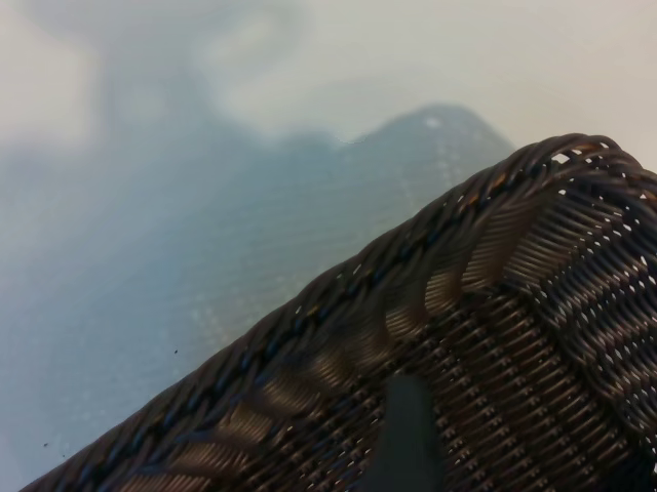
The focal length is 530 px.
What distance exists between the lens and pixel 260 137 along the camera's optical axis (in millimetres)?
279

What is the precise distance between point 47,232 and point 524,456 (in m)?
0.26

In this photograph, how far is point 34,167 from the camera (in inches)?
10.85

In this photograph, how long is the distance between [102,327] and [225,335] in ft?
0.20

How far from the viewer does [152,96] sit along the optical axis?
281 mm

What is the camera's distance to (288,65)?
11.22 inches

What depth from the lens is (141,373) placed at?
26.6 centimetres

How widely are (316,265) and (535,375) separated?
11.7cm

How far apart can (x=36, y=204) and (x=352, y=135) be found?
0.17m

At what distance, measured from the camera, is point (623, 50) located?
29.1cm

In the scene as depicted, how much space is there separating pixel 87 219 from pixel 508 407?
0.23 m

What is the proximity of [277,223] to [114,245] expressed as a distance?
0.08 meters

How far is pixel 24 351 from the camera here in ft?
0.87

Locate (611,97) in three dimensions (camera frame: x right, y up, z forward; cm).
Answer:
(14.8, 7.2, 28.7)

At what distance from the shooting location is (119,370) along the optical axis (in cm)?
26.5

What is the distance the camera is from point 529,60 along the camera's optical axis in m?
0.29

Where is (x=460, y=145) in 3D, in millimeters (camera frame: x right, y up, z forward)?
(67, 46, 282)

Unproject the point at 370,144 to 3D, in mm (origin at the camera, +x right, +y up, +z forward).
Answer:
(19, 47, 281)
